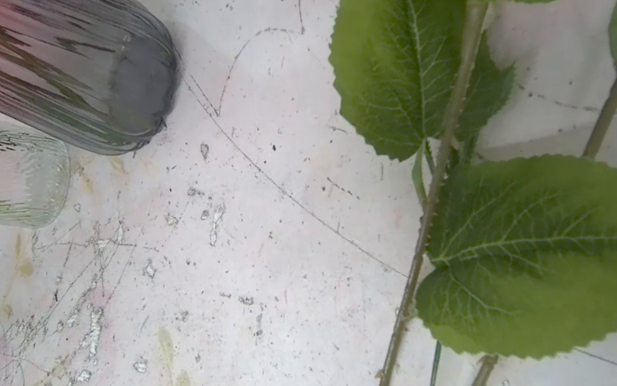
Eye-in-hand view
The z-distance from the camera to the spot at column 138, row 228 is 30.3 cm.
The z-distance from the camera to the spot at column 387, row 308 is 20.0 cm.
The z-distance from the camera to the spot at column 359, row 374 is 20.2 cm.
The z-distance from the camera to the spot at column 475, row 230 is 17.1 cm.
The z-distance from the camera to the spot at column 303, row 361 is 21.8 cm.
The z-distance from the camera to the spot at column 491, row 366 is 17.1 cm.
